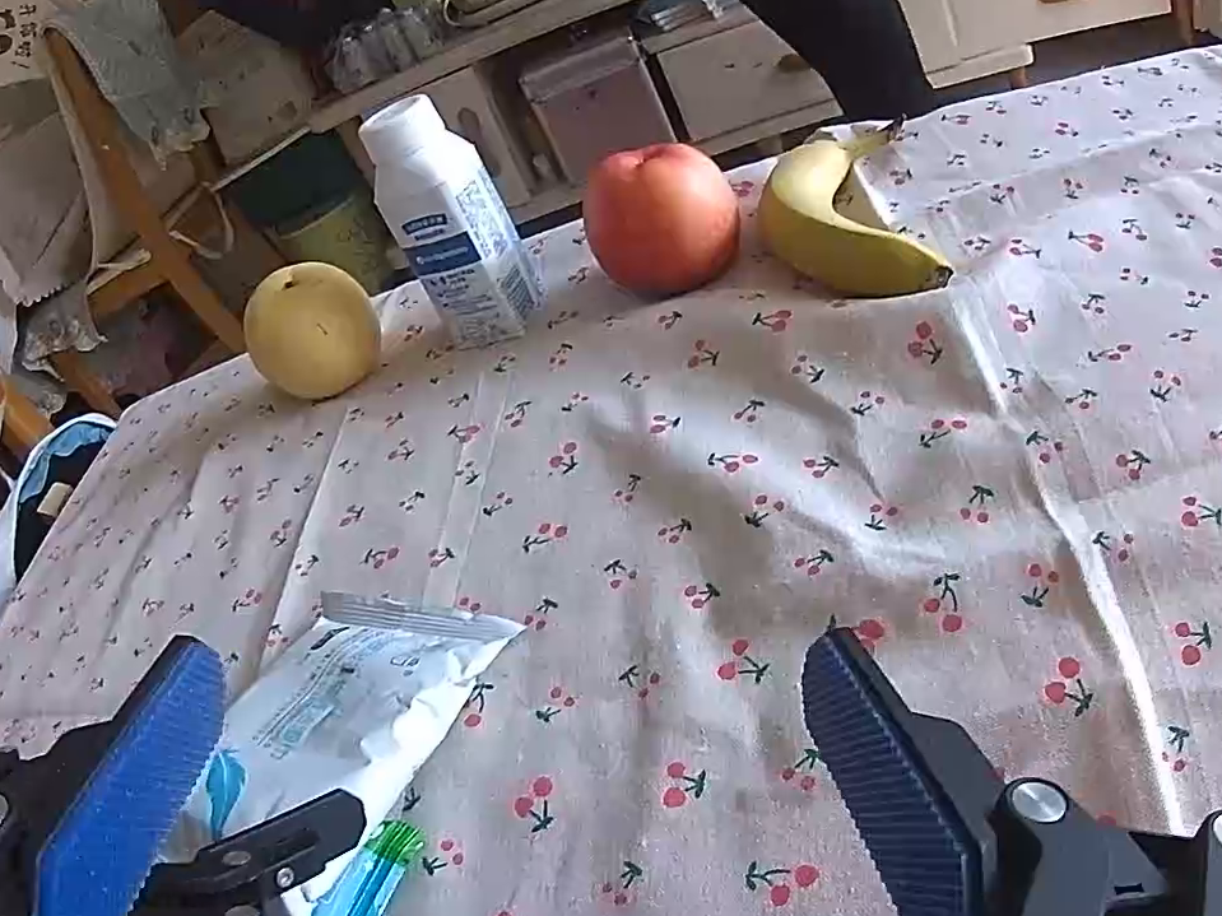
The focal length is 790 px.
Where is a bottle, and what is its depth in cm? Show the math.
Pixel: (440, 205)
Opposite edges: (400, 248), (498, 196)
Apparent span = sqrt((498 - 400)^2 + (248 - 196)^2) = 111 px
Physical span: about 5.7 cm
Distance from the camera = focal length * physical span / apparent span = 790 * 5.7 / 111 = 40.6 cm
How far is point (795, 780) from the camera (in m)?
0.186
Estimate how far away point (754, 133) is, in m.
1.292
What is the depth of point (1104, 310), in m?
0.241
